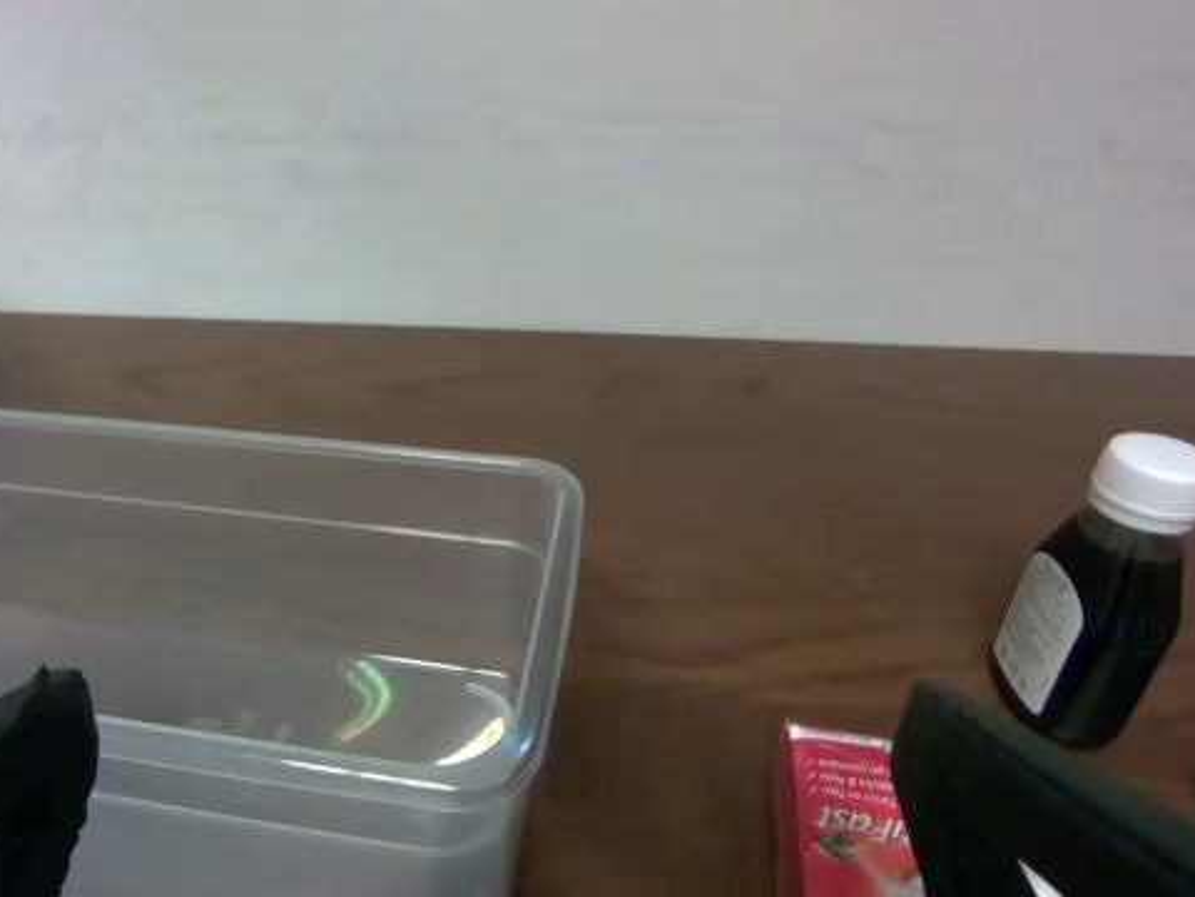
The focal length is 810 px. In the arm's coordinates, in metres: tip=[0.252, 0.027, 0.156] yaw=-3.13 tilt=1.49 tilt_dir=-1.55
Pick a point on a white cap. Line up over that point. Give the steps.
White cap: at (1156, 474)
Where the gripper would land: below the picture
Offset right in the picture ~ 0.198 m
Offset up in the picture ~ 0.145 m
Picture right, in the arm's axes = (cos(yaw), sin(yaw)) = (cos(-3.13), sin(-3.13)) = (-1.000, -0.012)
Picture up, in the arm's axes = (-sin(yaw), cos(yaw)) = (0.012, -1.000)
Move = offset right * picture right + offset up * picture up = 0.198 * (-1.000, -0.012) + 0.145 * (0.012, -1.000) = (-0.196, -0.147) m
Goal = tip + move = (0.252, 0.027) + (-0.196, -0.147) = (0.056, -0.120) m
Length of the move = sqrt((-0.196)**2 + (-0.147)**2) = 0.245 m
Already lined up (within 0.02 m)? 0.245 >= 0.02, so no
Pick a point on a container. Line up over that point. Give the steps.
Container: at (297, 594)
Where the gripper would land: below the picture
Offset right in the picture ~ -0.089 m
Offset up in the picture ~ 0.189 m
Picture right, in the arm's axes = (cos(yaw), sin(yaw)) = (cos(-3.13), sin(-3.13)) = (-1.000, -0.012)
Picture up, in the arm's axes = (-sin(yaw), cos(yaw)) = (0.012, -1.000)
Move = offset right * picture right + offset up * picture up = -0.089 * (-1.000, -0.012) + 0.189 * (0.012, -1.000) = (0.091, -0.188) m
Goal = tip + move = (0.252, 0.027) + (0.091, -0.188) = (0.343, -0.161) m
Length of the move = sqrt(0.091**2 + (-0.188)**2) = 0.209 m
Already lined up (within 0.02 m)? 0.209 >= 0.02, so no
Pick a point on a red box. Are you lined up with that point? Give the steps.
Red box: at (845, 858)
Where the gripper would land: below the picture
Offset right in the picture ~ 0.089 m
Offset up in the picture ~ 0.072 m
Picture right, in the arm's axes = (cos(yaw), sin(yaw)) = (cos(-3.13), sin(-3.13)) = (-1.000, -0.012)
Picture up, in the arm's axes = (-sin(yaw), cos(yaw)) = (0.012, -1.000)
Move = offset right * picture right + offset up * picture up = 0.089 * (-1.000, -0.012) + 0.072 * (0.012, -1.000) = (-0.088, -0.073) m
Goal = tip + move = (0.252, 0.027) + (-0.088, -0.073) = (0.164, -0.046) m
Length of the move = sqrt((-0.088)**2 + (-0.073)**2) = 0.114 m
Lined up (within 0.02 m)? 0.114 >= 0.02, so no
